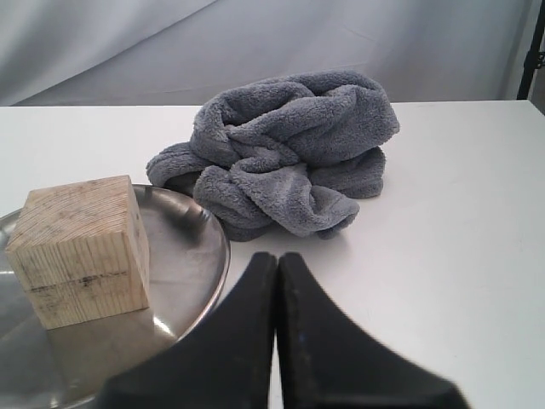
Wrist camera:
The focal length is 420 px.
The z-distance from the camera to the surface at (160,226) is 418 millimetres.
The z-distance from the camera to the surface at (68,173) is 527 millimetres.
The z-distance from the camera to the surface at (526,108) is 618 millimetres.
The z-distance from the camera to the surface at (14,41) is 1115 millimetres.
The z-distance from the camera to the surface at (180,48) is 1095 millimetres.
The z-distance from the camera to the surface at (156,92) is 1170 millimetres.
